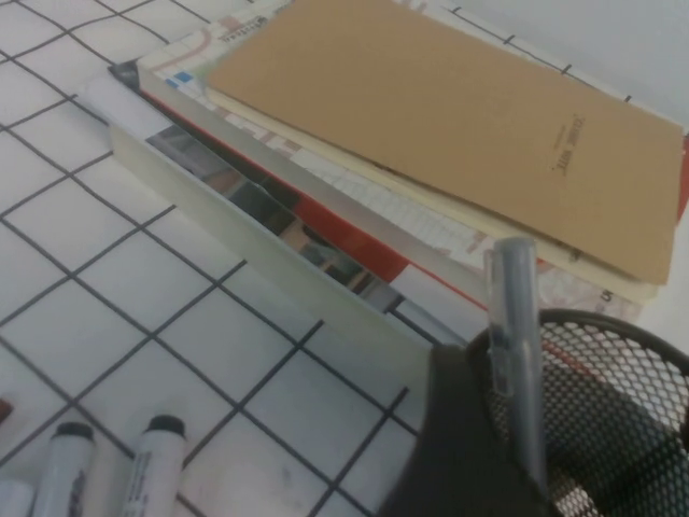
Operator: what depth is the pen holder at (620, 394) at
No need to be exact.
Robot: 21 centimeters.
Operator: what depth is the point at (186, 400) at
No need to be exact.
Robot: 25 centimeters.
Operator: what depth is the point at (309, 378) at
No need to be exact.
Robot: 27 centimeters.
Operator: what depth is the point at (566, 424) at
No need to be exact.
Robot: 22 centimeters.
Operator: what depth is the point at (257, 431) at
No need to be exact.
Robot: 25 centimeters.
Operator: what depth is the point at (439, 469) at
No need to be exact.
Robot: 7 centimeters.
